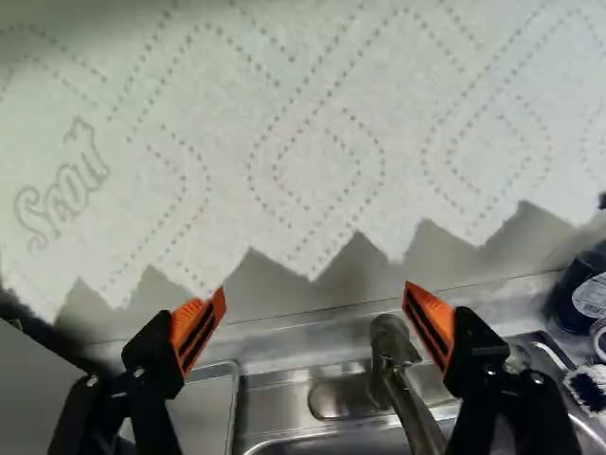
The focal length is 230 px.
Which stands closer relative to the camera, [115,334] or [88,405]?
[88,405]

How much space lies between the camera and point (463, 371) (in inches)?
4.34

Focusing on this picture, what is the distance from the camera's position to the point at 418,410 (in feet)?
0.69

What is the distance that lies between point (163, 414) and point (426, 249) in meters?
0.35

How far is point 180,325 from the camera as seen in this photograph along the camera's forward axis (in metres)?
0.13

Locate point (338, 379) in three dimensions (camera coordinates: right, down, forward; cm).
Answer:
(4.7, 25.1, 39.6)

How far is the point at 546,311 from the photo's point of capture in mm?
402

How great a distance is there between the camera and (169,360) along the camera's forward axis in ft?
0.38

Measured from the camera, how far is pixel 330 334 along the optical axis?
1.354 feet

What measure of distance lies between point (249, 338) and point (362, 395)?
212 millimetres

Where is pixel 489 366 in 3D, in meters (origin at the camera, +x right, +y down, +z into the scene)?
(0.083, 0.061, 0.104)

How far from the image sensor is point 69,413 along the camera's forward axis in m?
0.09

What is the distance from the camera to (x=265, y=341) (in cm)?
41.1

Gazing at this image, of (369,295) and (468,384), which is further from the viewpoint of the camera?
(369,295)

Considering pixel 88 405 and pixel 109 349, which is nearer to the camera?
pixel 88 405

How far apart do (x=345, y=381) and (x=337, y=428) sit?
6.6 cm

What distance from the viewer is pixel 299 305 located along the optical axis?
0.40 metres

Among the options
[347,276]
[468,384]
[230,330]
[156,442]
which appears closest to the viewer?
[156,442]

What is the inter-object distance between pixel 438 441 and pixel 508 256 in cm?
31.5

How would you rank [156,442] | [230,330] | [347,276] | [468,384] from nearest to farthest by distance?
[156,442], [468,384], [347,276], [230,330]

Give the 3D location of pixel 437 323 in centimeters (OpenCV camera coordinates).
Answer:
(7.3, 5.0, 13.0)

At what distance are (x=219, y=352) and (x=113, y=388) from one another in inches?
14.02

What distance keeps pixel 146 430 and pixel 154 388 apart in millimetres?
19
